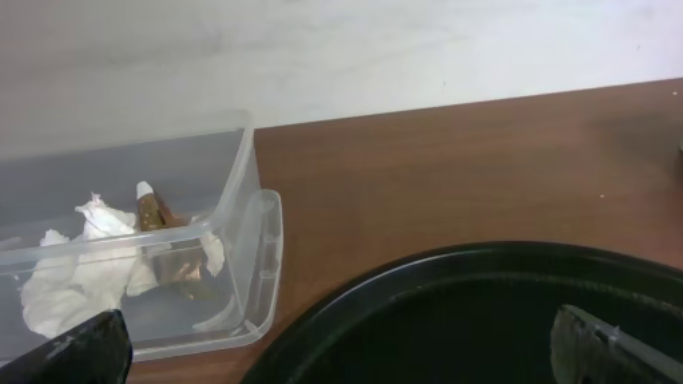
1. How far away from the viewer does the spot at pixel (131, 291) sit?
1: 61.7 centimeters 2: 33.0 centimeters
2
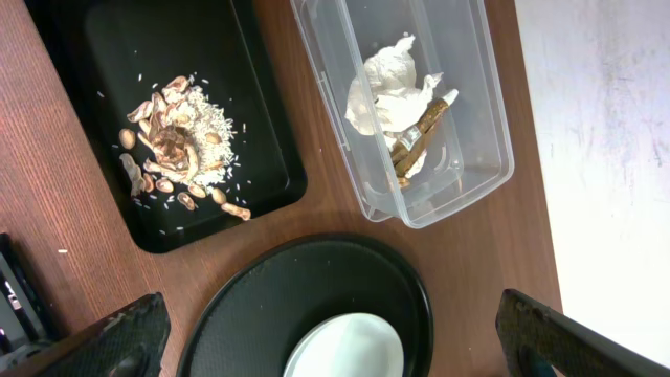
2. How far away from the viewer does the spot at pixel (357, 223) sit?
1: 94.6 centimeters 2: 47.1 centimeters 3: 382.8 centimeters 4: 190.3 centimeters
2
